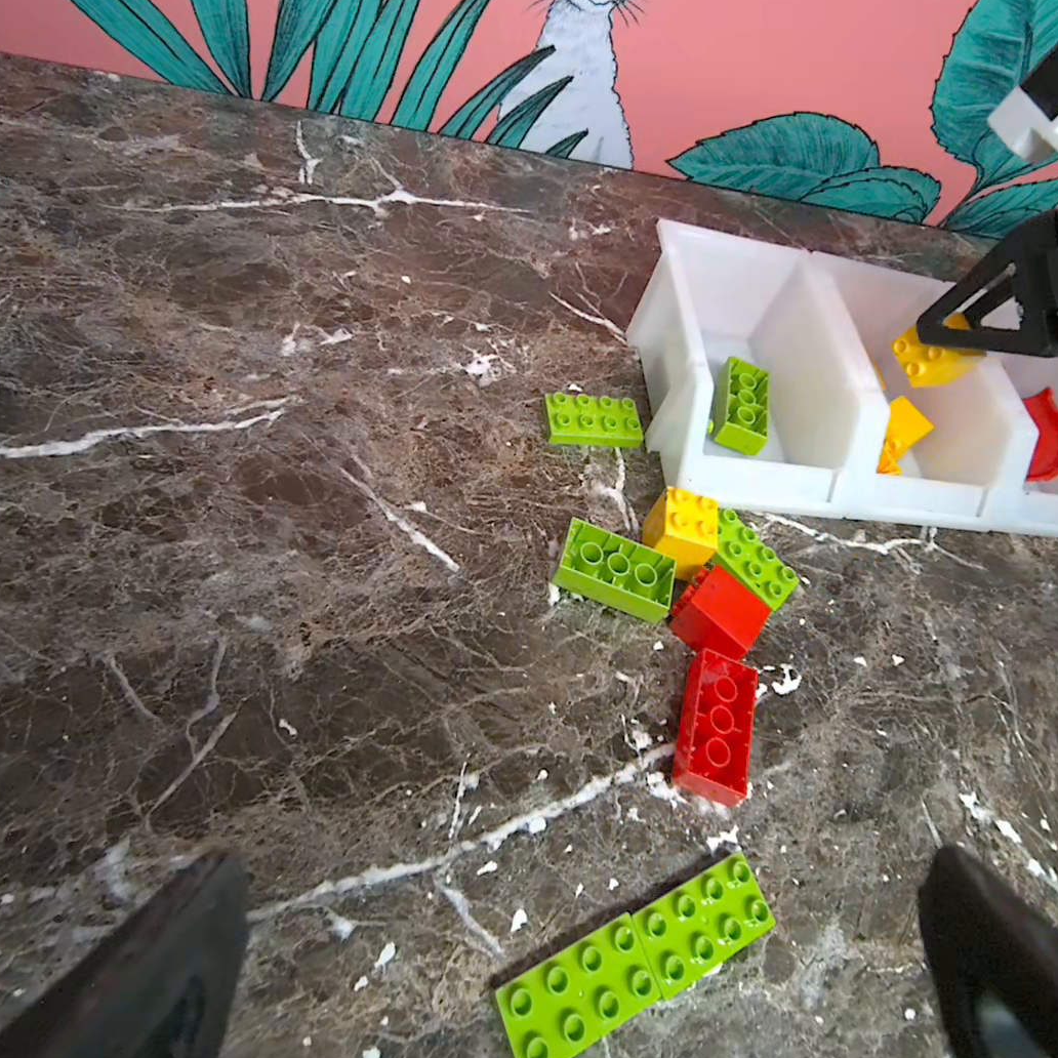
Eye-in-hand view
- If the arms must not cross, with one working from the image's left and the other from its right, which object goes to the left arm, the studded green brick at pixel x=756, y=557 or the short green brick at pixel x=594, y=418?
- The short green brick
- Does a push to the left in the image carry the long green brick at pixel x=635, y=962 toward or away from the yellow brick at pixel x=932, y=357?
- Away from
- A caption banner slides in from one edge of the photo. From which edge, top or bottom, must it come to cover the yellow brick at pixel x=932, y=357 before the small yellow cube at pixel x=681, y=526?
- Top
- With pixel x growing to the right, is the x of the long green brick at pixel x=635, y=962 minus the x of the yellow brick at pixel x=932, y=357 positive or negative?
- Negative
